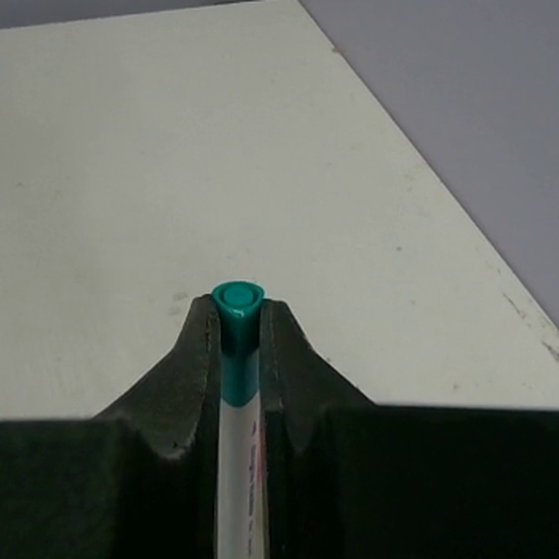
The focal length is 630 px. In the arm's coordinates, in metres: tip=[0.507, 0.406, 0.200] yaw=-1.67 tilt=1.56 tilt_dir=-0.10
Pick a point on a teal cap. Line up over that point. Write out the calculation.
Teal cap: at (240, 393)
Going straight down, the gripper lands at: (239, 320)
Error right in the image ≈ 0.002 m
Error up in the image ≈ -0.013 m
Image right, in the arm's axes = (cos(yaw), sin(yaw)) = (cos(-1.67), sin(-1.67)) = (-0.099, -0.995)
Image up, in the arm's axes = (-sin(yaw), cos(yaw)) = (0.995, -0.099)
Move = error right × image right + error up × image up = 0.002 × (-0.099, -0.995) + (-0.013) × (0.995, -0.099) = (-0.013, -0.001) m
Target = tip + move = (0.507, 0.406) + (-0.013, -0.001) = (0.494, 0.405) m
Distance to move = √((-0.013)² + (-0.001)²) = 0.013 m
Lined up already (within 0.02 m)? 0.013 < 0.02, so yes
